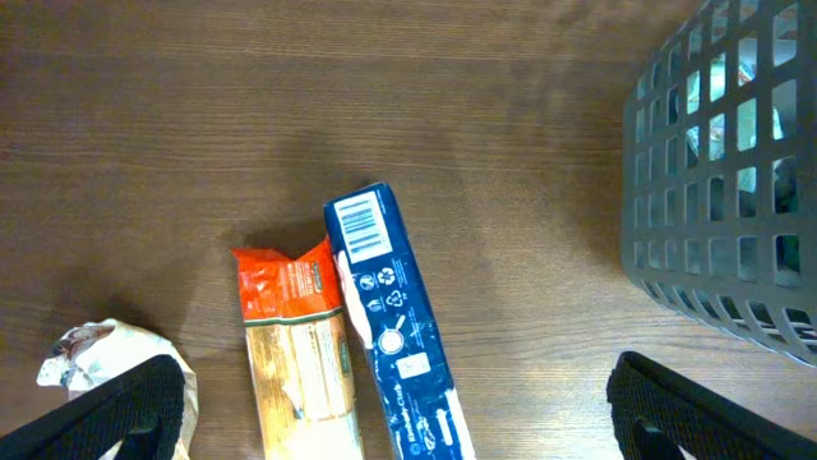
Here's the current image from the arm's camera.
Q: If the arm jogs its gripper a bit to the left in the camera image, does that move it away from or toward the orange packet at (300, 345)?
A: toward
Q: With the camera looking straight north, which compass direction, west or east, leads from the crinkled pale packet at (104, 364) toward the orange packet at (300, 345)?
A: east
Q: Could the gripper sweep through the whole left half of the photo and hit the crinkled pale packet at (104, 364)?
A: yes
